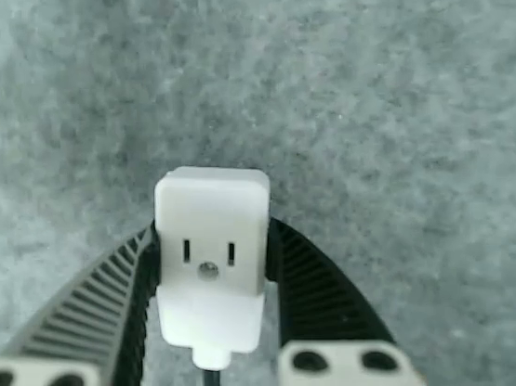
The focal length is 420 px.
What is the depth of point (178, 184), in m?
0.11
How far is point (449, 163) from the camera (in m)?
0.12
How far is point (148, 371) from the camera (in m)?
0.16
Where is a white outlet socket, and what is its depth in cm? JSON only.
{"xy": [211, 210], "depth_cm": 11.2}
